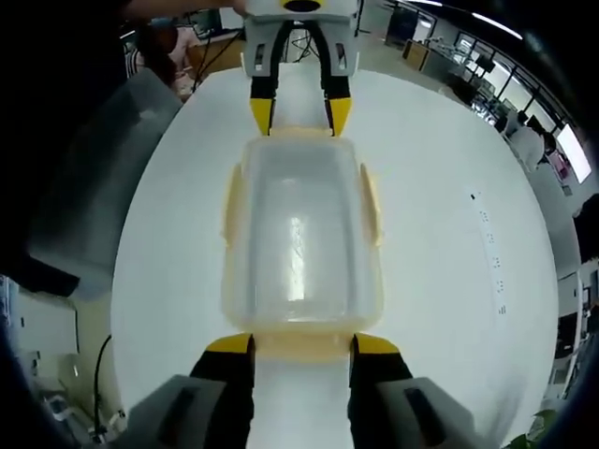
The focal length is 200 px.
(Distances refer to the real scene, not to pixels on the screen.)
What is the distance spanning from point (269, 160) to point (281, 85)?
304 mm

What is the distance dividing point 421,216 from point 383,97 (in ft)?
1.084

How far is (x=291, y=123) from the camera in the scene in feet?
0.919

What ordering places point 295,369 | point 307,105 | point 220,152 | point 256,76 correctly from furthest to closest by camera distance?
point 307,105 → point 220,152 → point 295,369 → point 256,76

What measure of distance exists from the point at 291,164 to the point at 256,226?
7.6 centimetres

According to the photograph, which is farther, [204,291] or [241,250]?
[204,291]

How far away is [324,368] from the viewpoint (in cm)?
16.4

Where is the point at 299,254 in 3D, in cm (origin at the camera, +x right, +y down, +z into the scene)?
(-0.1, 1.2, 16.5)

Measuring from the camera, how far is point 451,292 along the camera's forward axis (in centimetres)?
19.2

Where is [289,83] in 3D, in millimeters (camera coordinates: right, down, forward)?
(-25, -360, 344)

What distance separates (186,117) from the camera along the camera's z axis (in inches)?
11.75

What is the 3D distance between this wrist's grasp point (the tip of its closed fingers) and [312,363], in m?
0.075

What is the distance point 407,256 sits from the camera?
20.7cm

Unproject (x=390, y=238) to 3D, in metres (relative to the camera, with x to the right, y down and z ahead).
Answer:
(0.106, -0.002, 0.214)

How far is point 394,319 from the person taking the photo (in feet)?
0.596

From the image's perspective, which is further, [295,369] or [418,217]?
[418,217]

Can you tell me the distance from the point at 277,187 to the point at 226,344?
0.475 feet

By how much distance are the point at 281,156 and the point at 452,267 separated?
255 mm

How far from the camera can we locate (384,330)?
0.177m

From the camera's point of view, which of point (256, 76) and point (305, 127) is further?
point (305, 127)

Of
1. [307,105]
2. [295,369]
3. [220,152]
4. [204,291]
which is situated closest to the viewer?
[295,369]

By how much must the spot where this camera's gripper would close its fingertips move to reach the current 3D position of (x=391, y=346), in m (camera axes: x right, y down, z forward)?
(0.035, -0.001, -0.046)

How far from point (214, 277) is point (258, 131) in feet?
0.752

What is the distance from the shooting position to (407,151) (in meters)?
0.274

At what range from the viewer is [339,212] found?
0.180m

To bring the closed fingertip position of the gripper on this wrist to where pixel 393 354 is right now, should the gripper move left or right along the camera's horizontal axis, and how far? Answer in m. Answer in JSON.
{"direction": "right", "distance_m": 0.033}

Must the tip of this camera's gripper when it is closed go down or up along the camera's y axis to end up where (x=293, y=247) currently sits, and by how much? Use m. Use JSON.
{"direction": "up", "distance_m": 0.049}
